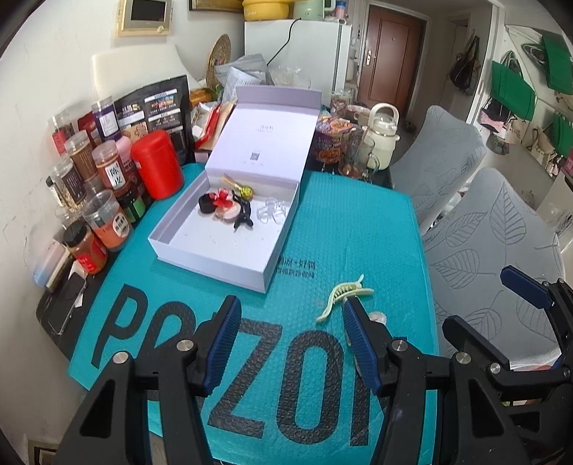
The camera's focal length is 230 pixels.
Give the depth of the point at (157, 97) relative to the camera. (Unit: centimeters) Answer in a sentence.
Seen from the camera, the point at (157, 97) lies at a depth of 43.0 centimeters.
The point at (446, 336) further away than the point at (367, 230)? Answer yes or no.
No
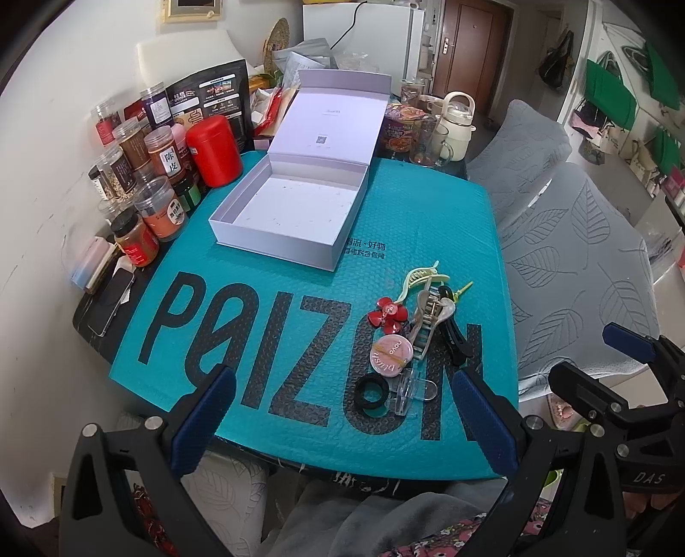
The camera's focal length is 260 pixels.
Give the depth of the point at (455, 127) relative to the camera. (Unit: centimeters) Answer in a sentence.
Seen from the camera, the point at (455, 127) lies at a depth of 51.3 centimeters.
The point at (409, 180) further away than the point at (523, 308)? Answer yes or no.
Yes
